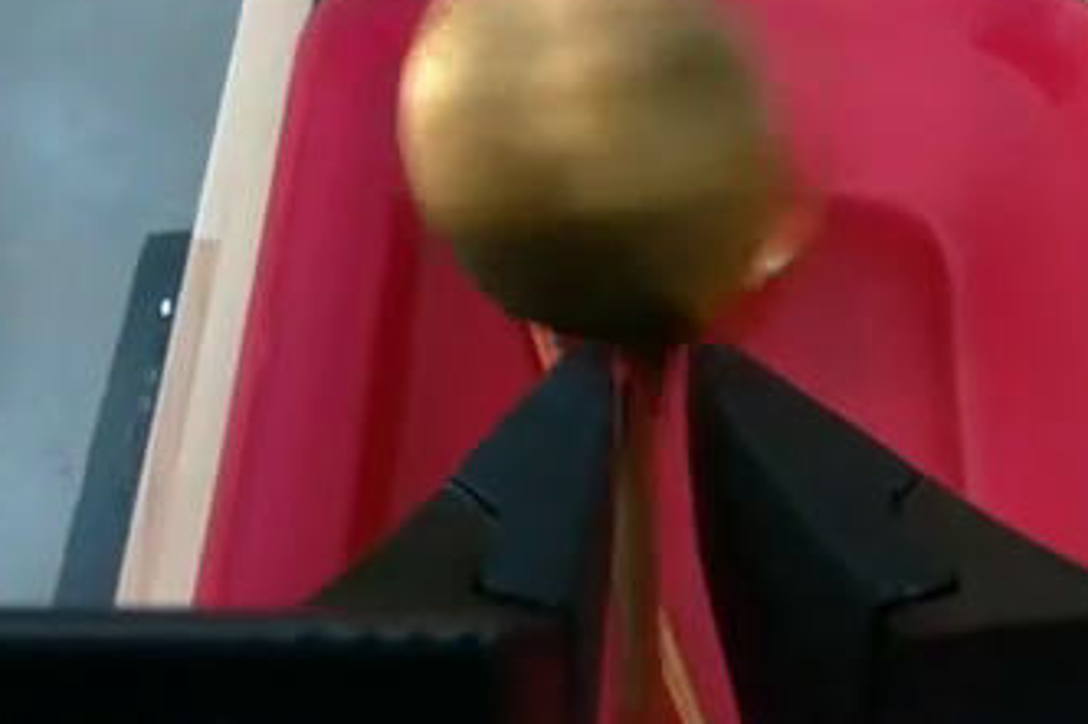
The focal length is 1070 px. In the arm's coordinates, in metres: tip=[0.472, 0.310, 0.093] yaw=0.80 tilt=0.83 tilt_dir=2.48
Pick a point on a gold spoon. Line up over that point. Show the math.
Gold spoon: pixel (591, 132)
Spot straight below the gripper: (662, 394)
Gap right in the image ≈ -0.004 m
Gap up in the image ≈ 0.017 m
Image right, in the arm's axes = (cos(yaw), sin(yaw)) = (cos(0.80), sin(0.80)) = (0.697, 0.717)
Image up, in the arm's axes = (-sin(yaw), cos(yaw)) = (-0.717, 0.697)
Move = gap right · image right + gap up · image up = -0.004 · (0.697, 0.717) + 0.017 · (-0.717, 0.697) = (-0.015, 0.009) m
Goal = tip + move = (0.472, 0.310) + (-0.015, 0.009) = (0.457, 0.319) m
Length of the move = √((-0.015)² + 0.009²) = 0.017 m
Lined up before moving (within 0.02 m)? 0.017 < 0.02, so yes
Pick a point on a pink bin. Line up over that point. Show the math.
Pink bin: pixel (1001, 266)
Spot straight below the gripper: (662, 394)
Gap right in the image ≈ 0.059 m
Gap up in the image ≈ 0.043 m
Image right, in the arm's axes = (cos(yaw), sin(yaw)) = (cos(0.80), sin(0.80)) = (0.697, 0.717)
Image up, in the arm's axes = (-sin(yaw), cos(yaw)) = (-0.717, 0.697)
Move = gap right · image right + gap up · image up = 0.059 · (0.697, 0.717) + 0.043 · (-0.717, 0.697) = (0.010, 0.072) m
Goal = tip + move = (0.472, 0.310) + (0.010, 0.072) = (0.482, 0.382) m
Length of the move = √(0.010² + 0.072²) = 0.073 m
Lined up before moving (within 0.02 m)? 0.073 ≥ 0.02, so no
